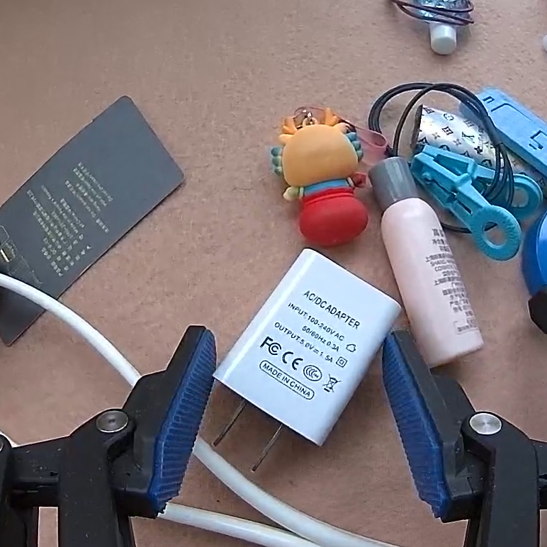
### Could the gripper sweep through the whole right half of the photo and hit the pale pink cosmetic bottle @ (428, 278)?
Yes.

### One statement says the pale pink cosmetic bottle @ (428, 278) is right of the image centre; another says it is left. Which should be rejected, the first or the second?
The second.

